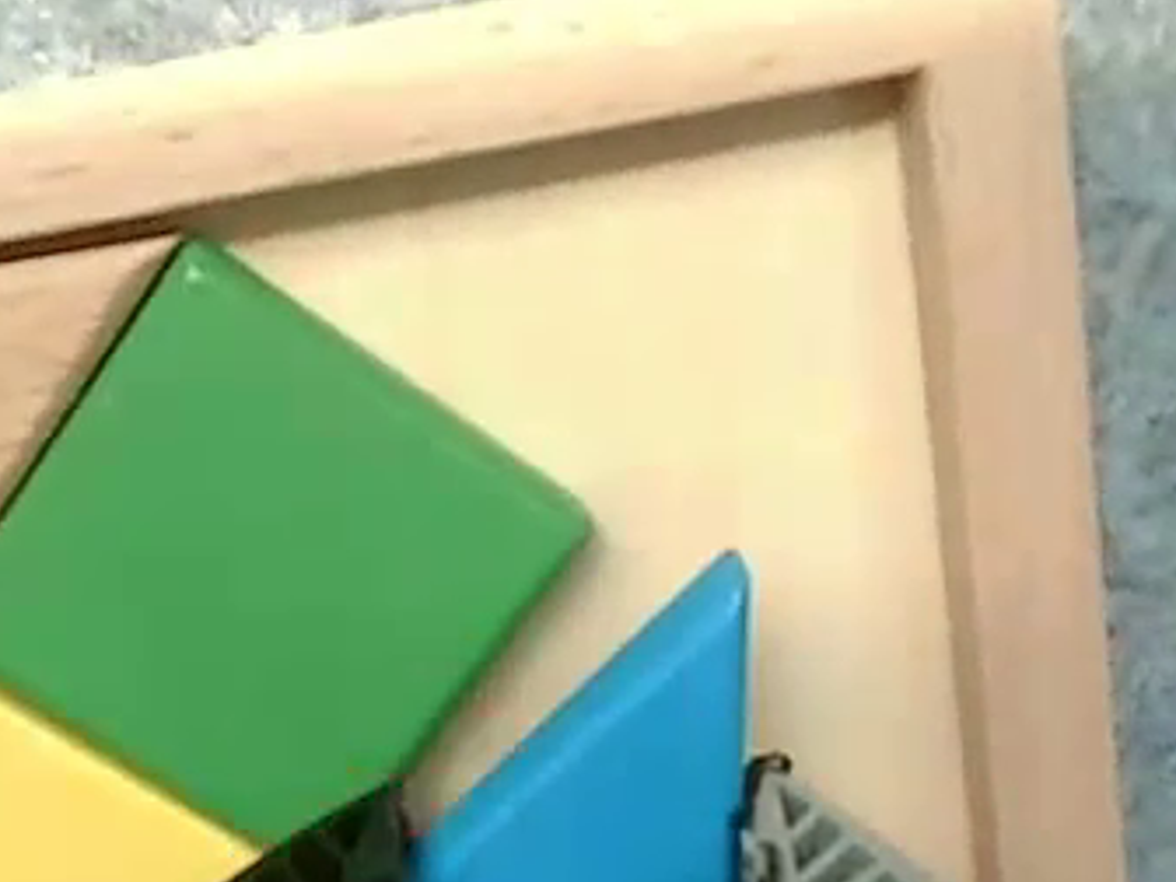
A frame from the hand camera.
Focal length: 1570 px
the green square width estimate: 3.5 cm
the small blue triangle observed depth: 11.3 cm
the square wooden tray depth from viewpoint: 11.5 cm
